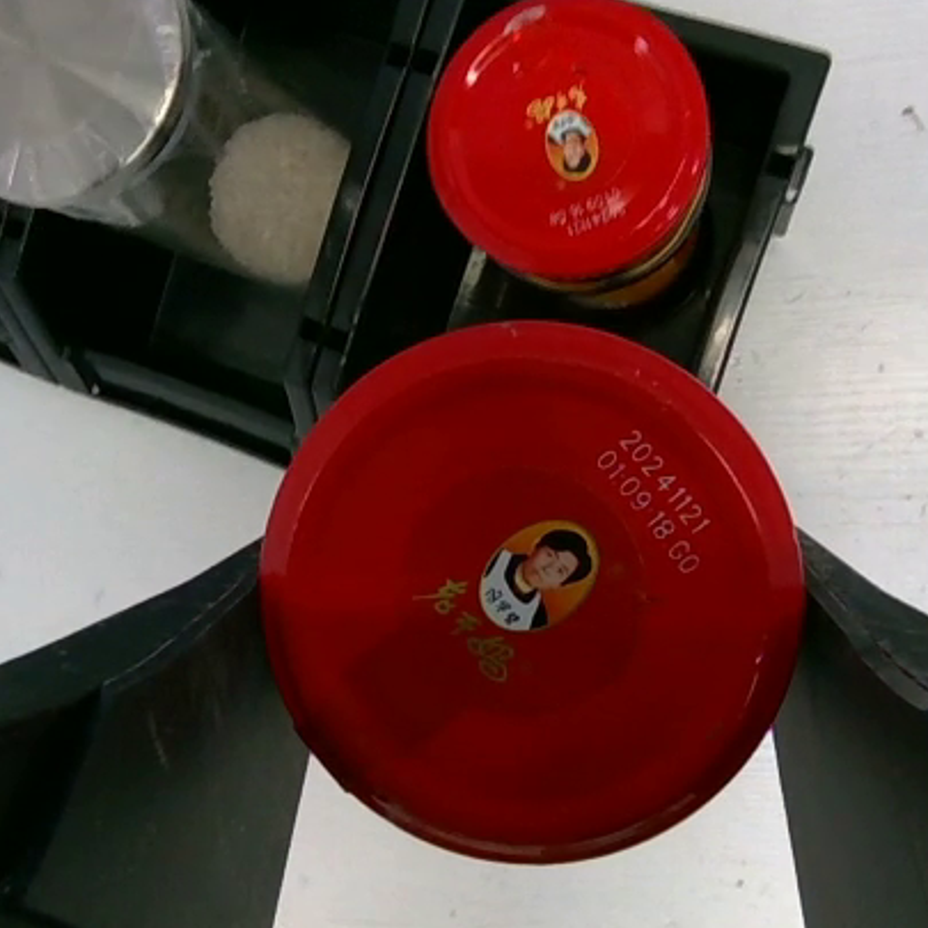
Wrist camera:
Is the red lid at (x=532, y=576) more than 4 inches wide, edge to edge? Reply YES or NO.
NO
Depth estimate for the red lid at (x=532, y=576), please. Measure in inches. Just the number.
4.4
